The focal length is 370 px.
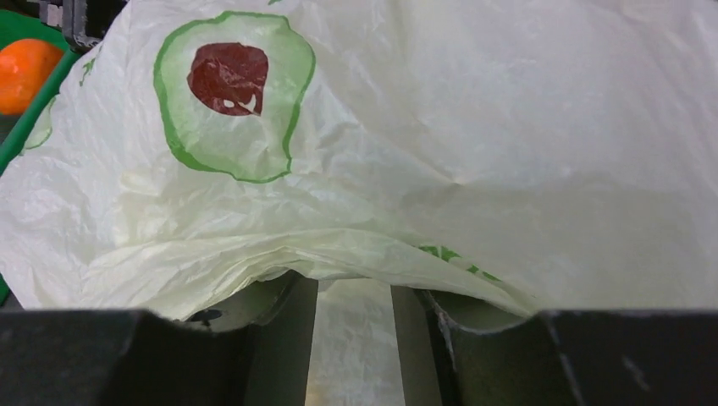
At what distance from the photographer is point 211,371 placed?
0.049 metres

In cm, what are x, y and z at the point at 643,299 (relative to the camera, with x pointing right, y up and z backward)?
(13.6, -4.5, -17.2)

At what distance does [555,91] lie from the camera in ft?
0.672

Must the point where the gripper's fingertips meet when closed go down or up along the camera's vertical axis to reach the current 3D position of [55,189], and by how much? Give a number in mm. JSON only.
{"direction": "up", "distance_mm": 24}

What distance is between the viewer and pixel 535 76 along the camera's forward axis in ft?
0.685

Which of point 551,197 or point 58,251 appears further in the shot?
point 551,197

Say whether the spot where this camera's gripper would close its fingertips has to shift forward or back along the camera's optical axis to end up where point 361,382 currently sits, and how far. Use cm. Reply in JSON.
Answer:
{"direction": "forward", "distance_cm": 4.7}

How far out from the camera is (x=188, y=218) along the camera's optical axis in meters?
0.107

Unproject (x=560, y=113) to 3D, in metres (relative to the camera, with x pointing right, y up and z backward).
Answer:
(0.113, 0.051, -0.202)

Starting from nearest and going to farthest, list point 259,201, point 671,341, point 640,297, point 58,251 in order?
1. point 671,341
2. point 259,201
3. point 58,251
4. point 640,297

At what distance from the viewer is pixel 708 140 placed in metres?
0.181

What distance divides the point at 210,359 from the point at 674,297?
21.0cm

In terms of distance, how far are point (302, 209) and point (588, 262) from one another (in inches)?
5.96

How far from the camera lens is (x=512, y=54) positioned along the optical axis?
0.213 metres

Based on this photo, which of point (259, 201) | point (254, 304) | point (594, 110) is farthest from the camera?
point (594, 110)

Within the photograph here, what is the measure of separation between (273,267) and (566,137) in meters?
0.179

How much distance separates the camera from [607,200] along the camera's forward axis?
0.625 ft

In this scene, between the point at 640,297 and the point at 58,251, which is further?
the point at 640,297

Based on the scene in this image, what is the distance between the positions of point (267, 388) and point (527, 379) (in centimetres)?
4.8

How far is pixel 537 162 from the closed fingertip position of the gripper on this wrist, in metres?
0.116

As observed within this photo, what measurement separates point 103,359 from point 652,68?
0.863 ft

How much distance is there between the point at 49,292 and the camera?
0.153 meters

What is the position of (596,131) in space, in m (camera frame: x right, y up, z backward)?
(0.130, 0.040, -0.197)

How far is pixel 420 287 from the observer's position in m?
0.092

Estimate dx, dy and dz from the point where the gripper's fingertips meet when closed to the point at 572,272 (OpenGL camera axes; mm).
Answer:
(105, -16, -26)

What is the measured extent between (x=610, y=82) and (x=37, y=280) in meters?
0.297

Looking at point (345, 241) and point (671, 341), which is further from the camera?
point (345, 241)
